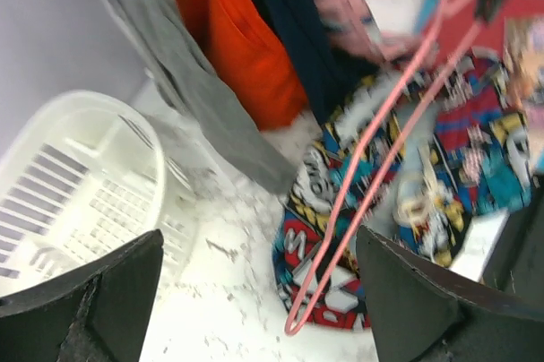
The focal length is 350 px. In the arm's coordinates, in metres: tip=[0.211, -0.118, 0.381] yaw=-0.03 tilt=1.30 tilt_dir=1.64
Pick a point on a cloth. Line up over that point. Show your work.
Cloth: at (469, 124)
Going straight down, the gripper lands at: (346, 309)
Offset right in the image ≈ 0.180 m
Offset up in the image ≈ 0.220 m
Image right, in the arm's axes = (cos(yaw), sin(yaw)) = (cos(-0.03), sin(-0.03)) = (1.000, -0.030)
Image up, in the arm's axes = (-sin(yaw), cos(yaw)) = (0.030, 1.000)
Move = offset right × image right + offset up × image up = 0.180 × (1.000, -0.030) + 0.220 × (0.030, 1.000) = (0.187, 0.215) m
Goal = tip + move = (0.211, -0.118) + (0.187, 0.215) = (0.398, 0.097) m
Distance to move = √(0.187² + 0.215²) = 0.285 m
Lined up to begin with (within 0.02 m)? 0.285 ≥ 0.02, so no
